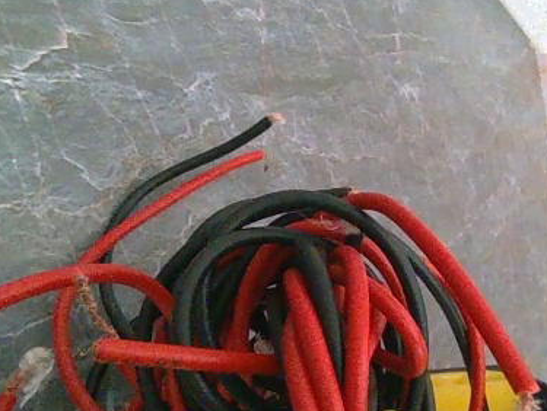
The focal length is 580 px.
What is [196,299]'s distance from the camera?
0.093 meters

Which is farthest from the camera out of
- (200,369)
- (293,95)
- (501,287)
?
(501,287)

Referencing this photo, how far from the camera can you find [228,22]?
209 mm

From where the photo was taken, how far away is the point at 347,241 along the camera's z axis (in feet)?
0.335

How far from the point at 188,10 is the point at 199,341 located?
0.438ft

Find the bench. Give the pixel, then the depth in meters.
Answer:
(98,37), 0.164 meters

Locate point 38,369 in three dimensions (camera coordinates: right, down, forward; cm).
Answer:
(-5.1, 3.6, 13.0)

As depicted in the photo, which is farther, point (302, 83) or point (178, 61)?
point (302, 83)

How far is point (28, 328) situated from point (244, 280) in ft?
0.205

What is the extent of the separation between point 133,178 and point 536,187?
0.446m

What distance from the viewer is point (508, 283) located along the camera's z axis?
15.60 inches

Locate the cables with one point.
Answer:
(273,314)

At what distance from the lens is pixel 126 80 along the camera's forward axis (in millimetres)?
168

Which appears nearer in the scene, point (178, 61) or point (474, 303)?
point (474, 303)

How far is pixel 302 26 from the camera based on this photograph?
0.246m

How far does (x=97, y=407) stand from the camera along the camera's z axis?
121 mm

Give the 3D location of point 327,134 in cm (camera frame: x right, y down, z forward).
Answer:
(2.3, -3.0, 24.5)

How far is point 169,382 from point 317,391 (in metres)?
0.041

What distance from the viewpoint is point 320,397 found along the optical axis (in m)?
0.073
